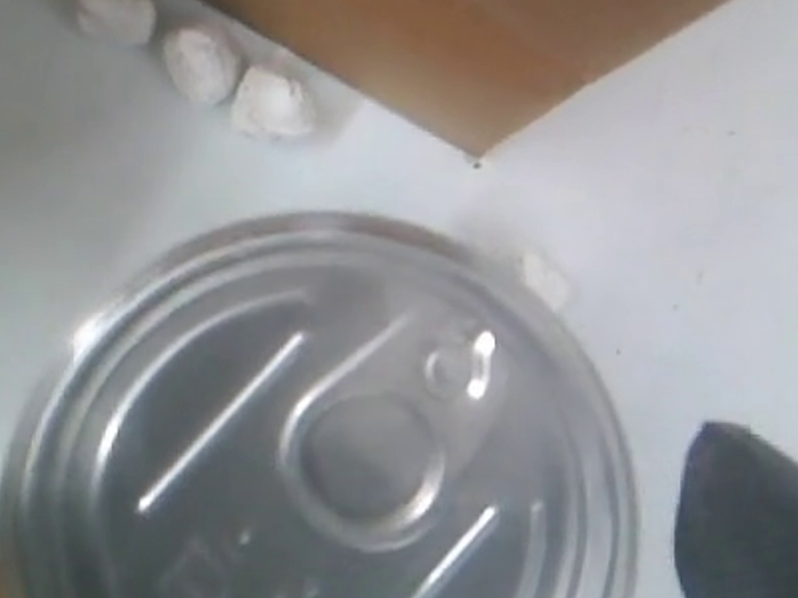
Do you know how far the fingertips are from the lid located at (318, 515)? Roughly 0.1 in.
